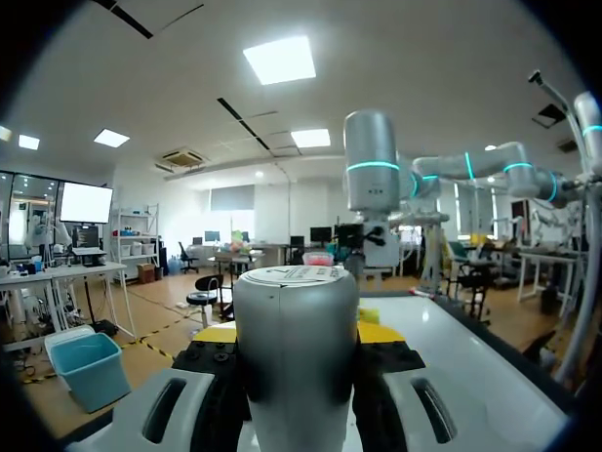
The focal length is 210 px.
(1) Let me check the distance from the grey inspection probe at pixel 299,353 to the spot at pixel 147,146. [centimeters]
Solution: It's about 418.2 centimeters.
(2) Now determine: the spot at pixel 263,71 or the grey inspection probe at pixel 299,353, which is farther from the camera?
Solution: The spot at pixel 263,71 is further away.
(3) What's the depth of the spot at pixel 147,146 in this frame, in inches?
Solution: I'd estimate 110.1 inches.
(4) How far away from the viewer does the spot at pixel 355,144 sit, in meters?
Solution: Looks like 0.330 meters.
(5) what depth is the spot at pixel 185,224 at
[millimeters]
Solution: I'd estimate 5233 millimeters.
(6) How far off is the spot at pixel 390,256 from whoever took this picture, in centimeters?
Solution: Maybe 31.8 centimeters.
